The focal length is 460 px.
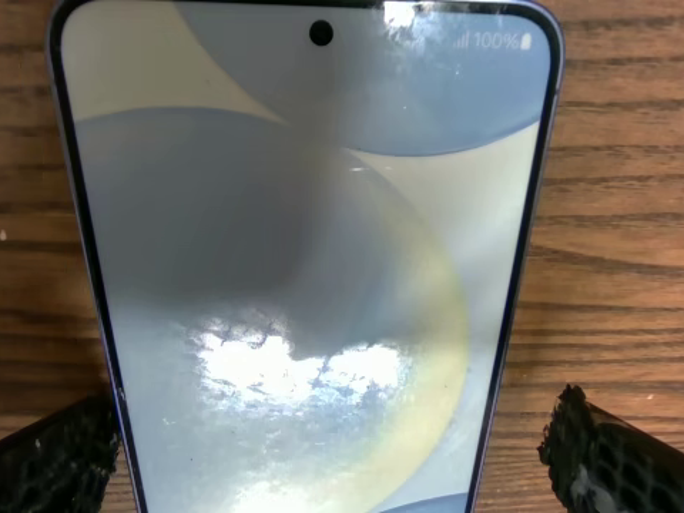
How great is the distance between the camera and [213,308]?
0.09m

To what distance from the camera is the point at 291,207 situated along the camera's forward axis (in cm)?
7.9

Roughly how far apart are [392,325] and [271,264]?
26 mm

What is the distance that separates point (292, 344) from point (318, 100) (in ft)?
0.15

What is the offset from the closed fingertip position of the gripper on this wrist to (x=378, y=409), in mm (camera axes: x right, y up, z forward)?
(9, 2, 1)

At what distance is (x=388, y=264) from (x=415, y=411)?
0.04 m

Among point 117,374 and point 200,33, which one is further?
point 117,374

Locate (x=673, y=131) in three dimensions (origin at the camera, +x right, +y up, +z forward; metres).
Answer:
(0.063, 0.024, 0.088)

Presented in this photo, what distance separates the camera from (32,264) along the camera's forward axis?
0.08m

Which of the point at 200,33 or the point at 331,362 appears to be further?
the point at 331,362

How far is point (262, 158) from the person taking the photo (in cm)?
7.5

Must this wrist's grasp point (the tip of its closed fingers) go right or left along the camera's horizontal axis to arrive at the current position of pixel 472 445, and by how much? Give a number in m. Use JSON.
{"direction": "right", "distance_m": 0.031}

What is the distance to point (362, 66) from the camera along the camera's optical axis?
0.236ft

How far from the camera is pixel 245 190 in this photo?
0.253 ft

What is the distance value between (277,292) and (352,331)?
0.02 meters

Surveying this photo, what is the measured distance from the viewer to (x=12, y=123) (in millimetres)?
72

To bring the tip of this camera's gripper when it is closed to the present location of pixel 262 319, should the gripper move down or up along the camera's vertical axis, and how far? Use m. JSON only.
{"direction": "up", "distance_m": 0.022}

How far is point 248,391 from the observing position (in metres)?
0.09

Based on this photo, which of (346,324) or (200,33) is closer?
(200,33)

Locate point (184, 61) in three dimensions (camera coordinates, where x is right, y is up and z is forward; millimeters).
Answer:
(-24, 29, 69)

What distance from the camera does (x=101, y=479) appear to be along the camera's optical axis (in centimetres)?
9.1

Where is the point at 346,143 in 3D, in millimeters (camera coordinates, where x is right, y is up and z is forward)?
(1, 18, 76)

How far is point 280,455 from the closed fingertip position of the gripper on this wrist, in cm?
1.4

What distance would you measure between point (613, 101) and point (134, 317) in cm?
9.6
